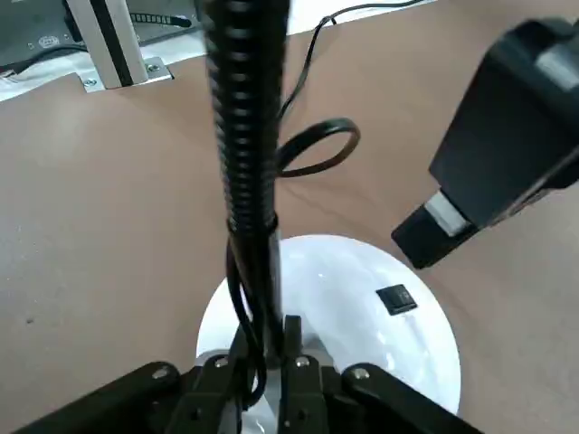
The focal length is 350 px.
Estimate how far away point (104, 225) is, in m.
0.240
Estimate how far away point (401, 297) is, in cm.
20.0
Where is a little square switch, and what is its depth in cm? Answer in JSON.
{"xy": [393, 297], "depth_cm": 20.0}
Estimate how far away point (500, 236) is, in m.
0.252
